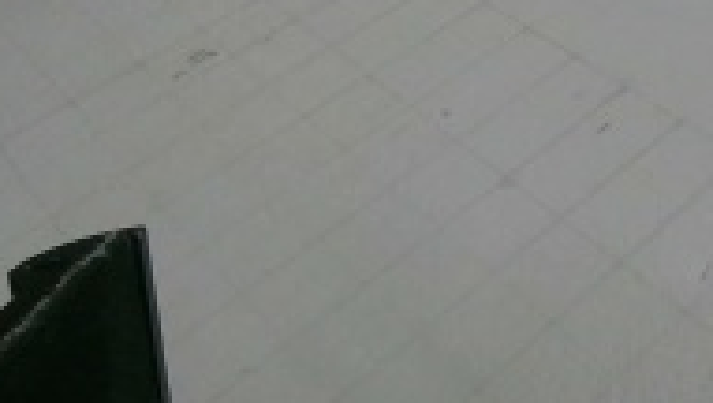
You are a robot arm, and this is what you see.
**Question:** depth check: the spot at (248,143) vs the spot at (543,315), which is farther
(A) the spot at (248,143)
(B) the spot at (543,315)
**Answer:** A

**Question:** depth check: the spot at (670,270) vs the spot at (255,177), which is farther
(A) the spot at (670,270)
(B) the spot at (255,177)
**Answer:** B

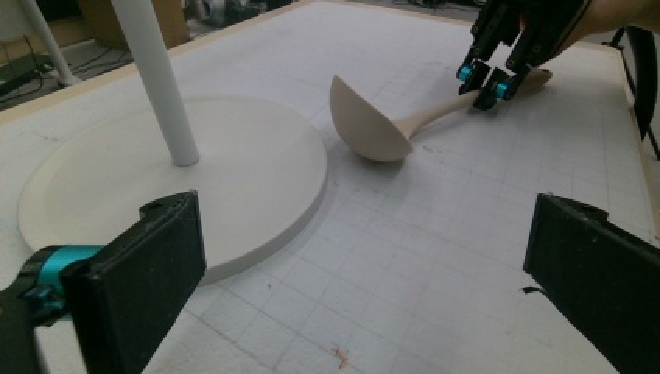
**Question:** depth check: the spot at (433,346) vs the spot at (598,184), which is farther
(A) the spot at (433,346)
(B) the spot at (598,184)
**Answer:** B

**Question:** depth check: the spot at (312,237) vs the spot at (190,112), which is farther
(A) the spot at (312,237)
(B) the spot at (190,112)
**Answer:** B

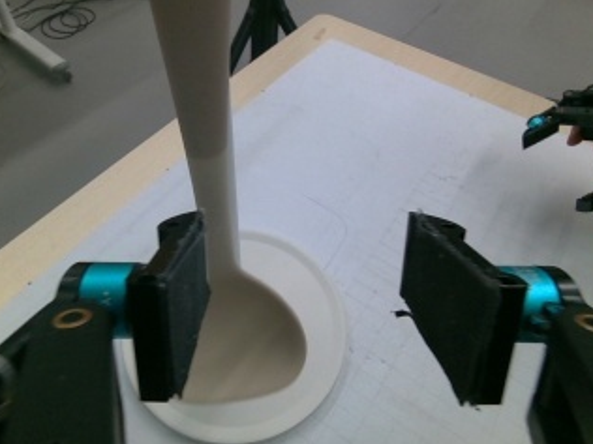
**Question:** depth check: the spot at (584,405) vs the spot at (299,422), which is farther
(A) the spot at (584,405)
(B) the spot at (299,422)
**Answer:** B

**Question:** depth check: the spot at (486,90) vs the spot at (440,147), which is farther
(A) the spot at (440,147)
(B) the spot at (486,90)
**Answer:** B

